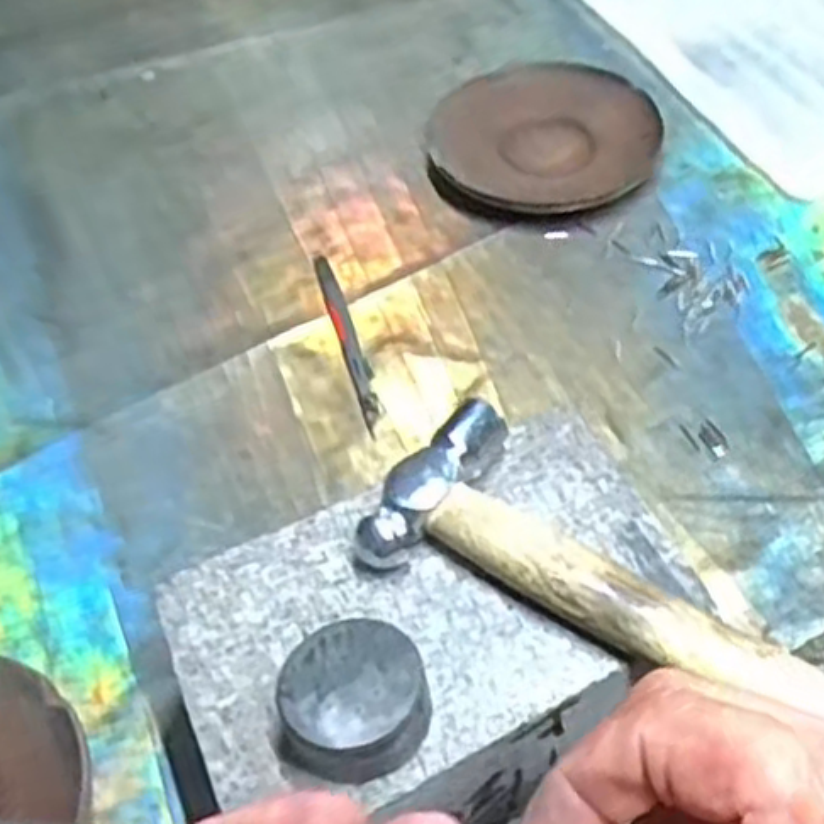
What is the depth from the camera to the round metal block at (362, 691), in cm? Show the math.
Opposite edges: (353, 618), (353, 784)
Real span across the line of sight ≈ 4.4 cm
Span in pixels = 784 - 618 = 166 px
Focal length ≈ 1090 px
Distance from the camera = focal length · real span / span in pixels = 1090 · 4.4 / 166 = 28.9 cm
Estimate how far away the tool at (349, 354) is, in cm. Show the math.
Opposite edges: (318, 254), (376, 425)
Real span across the line of sight ≈ 7.7 cm
Span in pixels = √((376 - 318)² + (425 - 254)²) = 181 px
Distance from the camera = focal length · real span / span in pixels = 1090 · 7.7 / 181 = 46.4 cm
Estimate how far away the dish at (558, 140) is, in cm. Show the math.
Opposite edges: (424, 138), (663, 138)
Real span across the line of sight ≈ 12.0 cm
Span in pixels = 663 - 424 = 239 px
Distance from the camera = focal length · real span / span in pixels = 1090 · 12.0 / 239 = 54.7 cm
